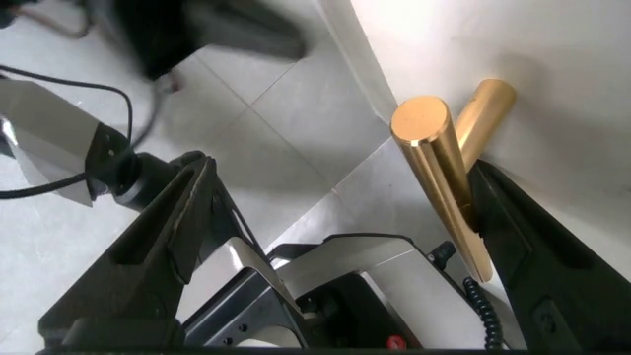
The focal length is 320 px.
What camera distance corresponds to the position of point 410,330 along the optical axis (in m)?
0.483

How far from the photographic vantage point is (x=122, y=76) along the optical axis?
0.630 meters

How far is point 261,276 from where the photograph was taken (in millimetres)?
389

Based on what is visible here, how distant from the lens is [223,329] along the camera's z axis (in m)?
0.382

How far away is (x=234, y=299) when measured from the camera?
0.383 m

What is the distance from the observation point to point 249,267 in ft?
1.290

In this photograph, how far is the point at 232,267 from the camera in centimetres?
39.4

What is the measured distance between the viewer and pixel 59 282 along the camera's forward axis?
2.318ft
